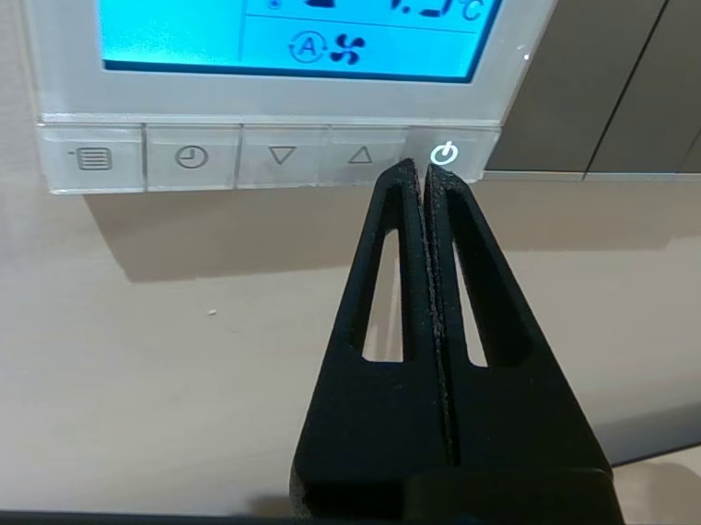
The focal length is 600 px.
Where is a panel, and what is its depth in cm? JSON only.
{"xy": [57, 0], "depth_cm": 8.7}
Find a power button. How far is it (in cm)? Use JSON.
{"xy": [445, 154], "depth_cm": 13.1}
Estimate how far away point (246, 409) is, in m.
0.208
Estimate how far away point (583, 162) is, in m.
0.150
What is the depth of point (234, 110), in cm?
10.9
